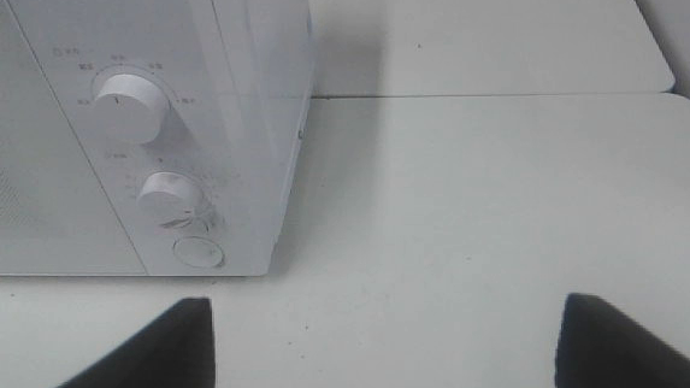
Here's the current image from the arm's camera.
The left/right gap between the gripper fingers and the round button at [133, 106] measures 5 inches to the left.
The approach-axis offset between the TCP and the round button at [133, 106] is 9 inches.
